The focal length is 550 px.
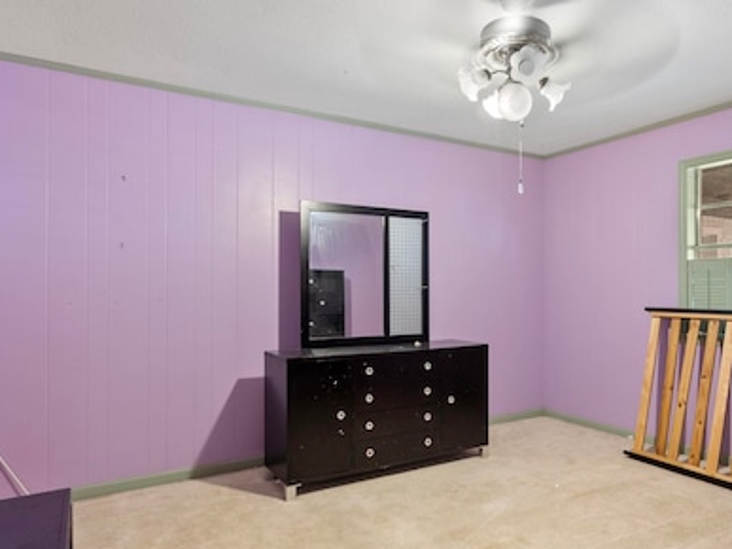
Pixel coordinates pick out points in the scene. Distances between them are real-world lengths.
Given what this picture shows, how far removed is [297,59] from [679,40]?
2.04 metres

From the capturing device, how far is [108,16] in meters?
2.82

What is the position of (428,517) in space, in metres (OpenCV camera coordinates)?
(0.34, 1.29, 2.88)

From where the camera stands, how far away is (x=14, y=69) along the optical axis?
3379 mm

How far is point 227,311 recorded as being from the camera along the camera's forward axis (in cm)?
386

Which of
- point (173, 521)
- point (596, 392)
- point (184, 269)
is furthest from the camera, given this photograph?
point (596, 392)

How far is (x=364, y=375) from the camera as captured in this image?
3.51m

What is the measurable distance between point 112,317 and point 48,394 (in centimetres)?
53

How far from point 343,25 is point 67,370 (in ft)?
8.08

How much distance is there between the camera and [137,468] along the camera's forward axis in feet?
11.8

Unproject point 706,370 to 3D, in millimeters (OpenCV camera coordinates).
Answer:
(2274, 639, 3369)

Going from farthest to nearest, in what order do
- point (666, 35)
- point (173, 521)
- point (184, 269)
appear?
point (184, 269) → point (173, 521) → point (666, 35)

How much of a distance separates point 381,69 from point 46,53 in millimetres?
1794

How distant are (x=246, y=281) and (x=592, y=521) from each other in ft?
8.57

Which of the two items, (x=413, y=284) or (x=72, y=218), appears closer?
(x=72, y=218)

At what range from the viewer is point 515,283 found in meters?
4.91

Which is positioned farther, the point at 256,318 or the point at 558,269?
the point at 558,269

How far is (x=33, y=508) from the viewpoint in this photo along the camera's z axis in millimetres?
1606

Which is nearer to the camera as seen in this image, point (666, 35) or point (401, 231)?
point (666, 35)

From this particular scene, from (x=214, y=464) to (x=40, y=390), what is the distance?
42.9 inches

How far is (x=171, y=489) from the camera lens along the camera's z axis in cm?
355

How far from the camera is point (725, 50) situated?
2688 mm

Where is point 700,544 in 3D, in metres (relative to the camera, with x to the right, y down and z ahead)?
(1.57, 1.27, 2.36)
